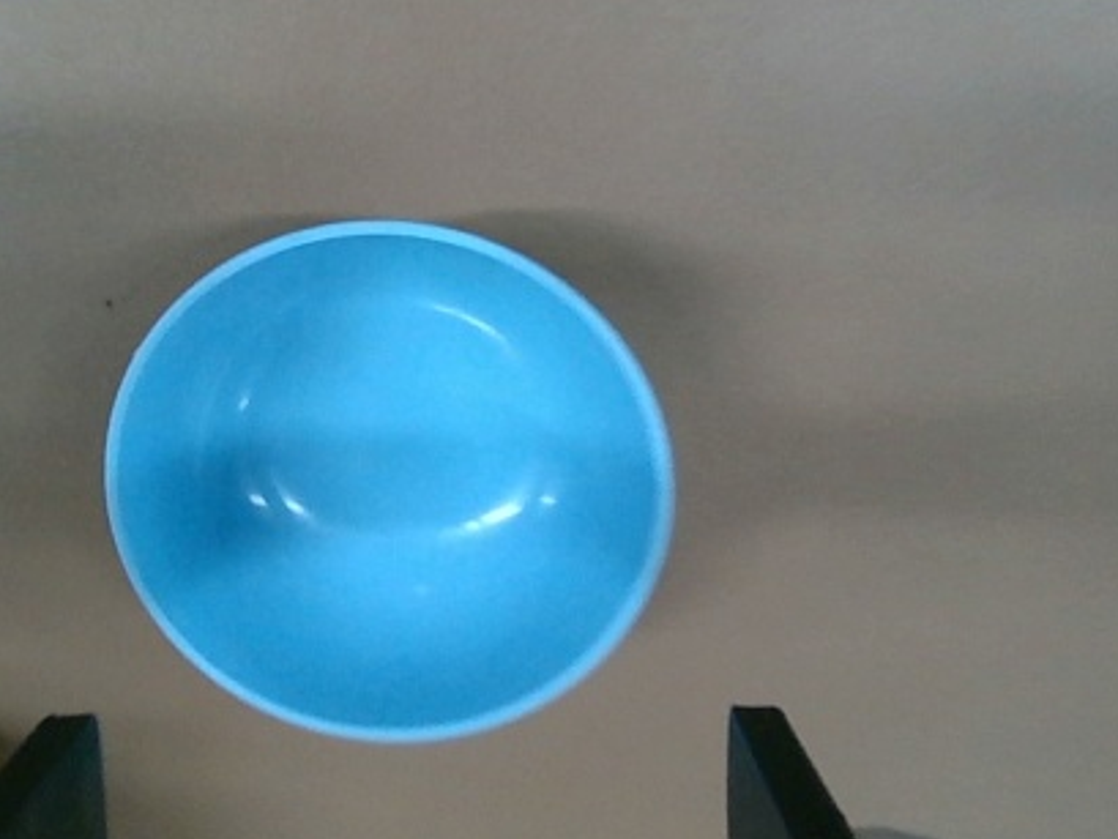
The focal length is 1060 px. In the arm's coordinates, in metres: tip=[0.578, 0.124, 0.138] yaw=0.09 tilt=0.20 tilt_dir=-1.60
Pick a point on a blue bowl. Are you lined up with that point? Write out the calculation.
Blue bowl: at (389, 457)
Going straight down, the gripper lands at: (461, 413)
Error right in the picture ≈ -0.020 m
Error up in the picture ≈ -0.014 m
Picture right, in the arm's axes = (cos(yaw), sin(yaw)) = (cos(0.09), sin(0.09)) = (0.996, 0.090)
Picture up, in the arm's axes = (-sin(yaw), cos(yaw)) = (-0.090, 0.996)
Move = error right · picture right + error up · picture up = -0.020 · (0.996, 0.090) + (-0.014) · (-0.090, 0.996) = (-0.019, -0.016) m
Goal = tip + move = (0.578, 0.124) + (-0.019, -0.016) = (0.559, 0.108) m
Distance to move = √((-0.019)² + (-0.016)²) = 0.025 m
Lined up (within 0.02 m)? 0.025 ≥ 0.02, so no
